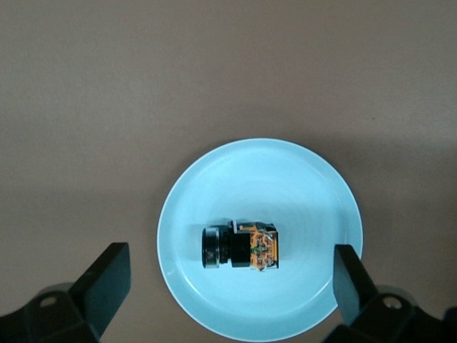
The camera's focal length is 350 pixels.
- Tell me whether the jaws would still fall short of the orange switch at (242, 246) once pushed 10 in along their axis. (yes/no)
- No
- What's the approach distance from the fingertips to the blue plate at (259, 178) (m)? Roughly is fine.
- 0.16 m
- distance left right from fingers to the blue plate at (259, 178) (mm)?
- 16 mm right
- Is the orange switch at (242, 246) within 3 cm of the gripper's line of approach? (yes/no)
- No
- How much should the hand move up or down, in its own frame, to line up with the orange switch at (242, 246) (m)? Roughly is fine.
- 0.05 m down
